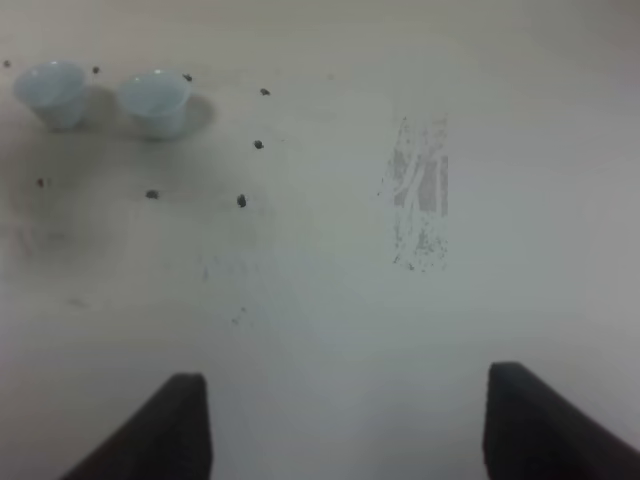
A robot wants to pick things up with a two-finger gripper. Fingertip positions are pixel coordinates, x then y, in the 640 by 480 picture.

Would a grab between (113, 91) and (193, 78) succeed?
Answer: No

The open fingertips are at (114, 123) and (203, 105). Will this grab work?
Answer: Yes

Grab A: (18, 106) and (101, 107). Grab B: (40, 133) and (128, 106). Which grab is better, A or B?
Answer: A

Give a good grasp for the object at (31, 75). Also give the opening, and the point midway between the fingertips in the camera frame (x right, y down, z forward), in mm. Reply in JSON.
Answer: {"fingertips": [[14, 120], [103, 93]], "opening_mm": 90, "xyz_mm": [-272, -122, 529]}

